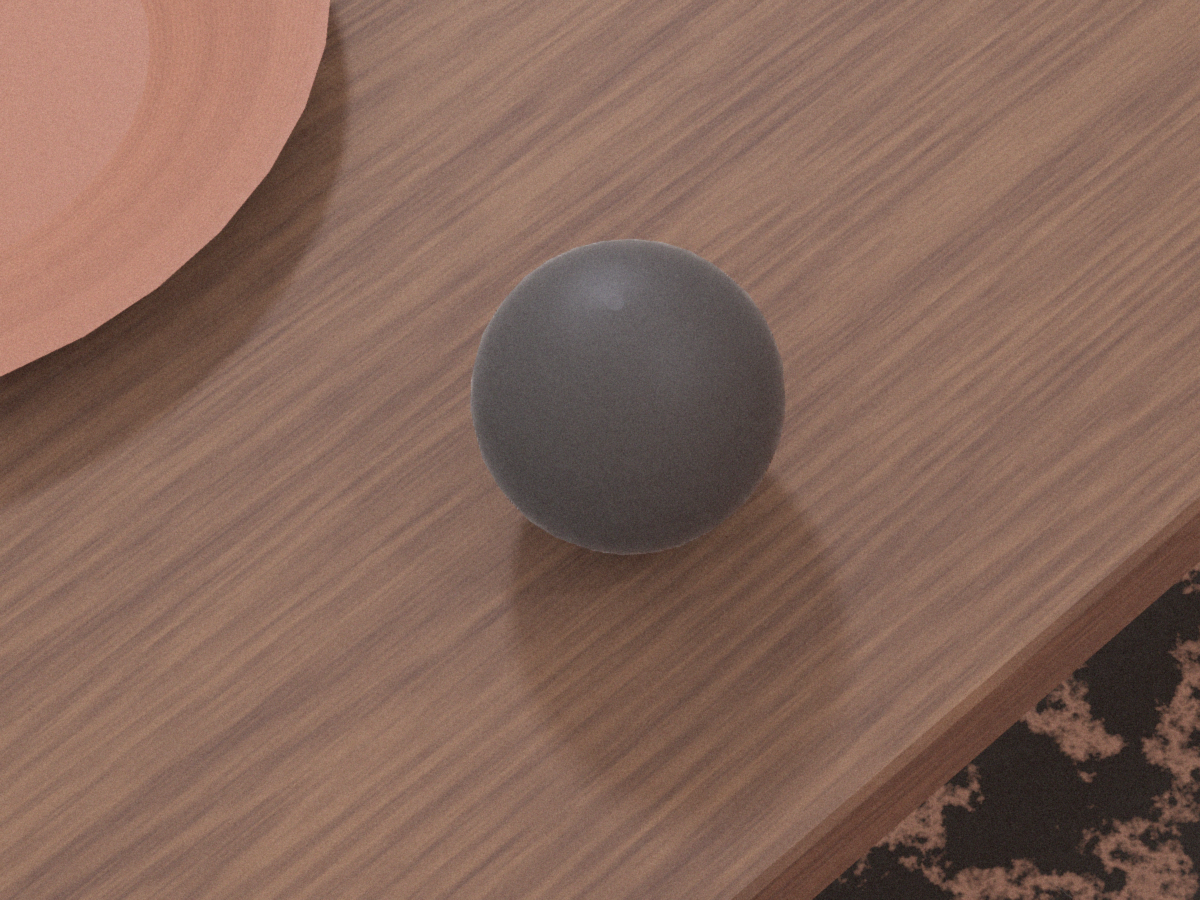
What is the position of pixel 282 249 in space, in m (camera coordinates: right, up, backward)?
(-0.076, 0.048, -0.630)

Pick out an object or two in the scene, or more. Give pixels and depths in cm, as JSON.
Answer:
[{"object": "ball", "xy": [628, 396], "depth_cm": 52.4}]

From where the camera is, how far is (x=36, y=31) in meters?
0.670

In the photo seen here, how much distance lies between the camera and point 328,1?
2.110ft

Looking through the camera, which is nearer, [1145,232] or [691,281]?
[691,281]

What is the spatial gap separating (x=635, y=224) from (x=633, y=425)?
0.112 metres

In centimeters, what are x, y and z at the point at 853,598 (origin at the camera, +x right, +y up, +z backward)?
(5.4, -3.2, -56.5)

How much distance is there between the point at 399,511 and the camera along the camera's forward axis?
586 millimetres

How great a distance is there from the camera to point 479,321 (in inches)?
24.15

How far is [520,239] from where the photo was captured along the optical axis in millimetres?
626

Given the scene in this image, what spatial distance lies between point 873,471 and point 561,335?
0.090 metres

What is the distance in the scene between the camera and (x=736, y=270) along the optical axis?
0.615 m

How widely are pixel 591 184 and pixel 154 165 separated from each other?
106 millimetres

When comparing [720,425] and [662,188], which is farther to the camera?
[662,188]

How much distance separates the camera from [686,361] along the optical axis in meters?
0.527

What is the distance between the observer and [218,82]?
25.40 inches

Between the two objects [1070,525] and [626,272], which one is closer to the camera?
[626,272]
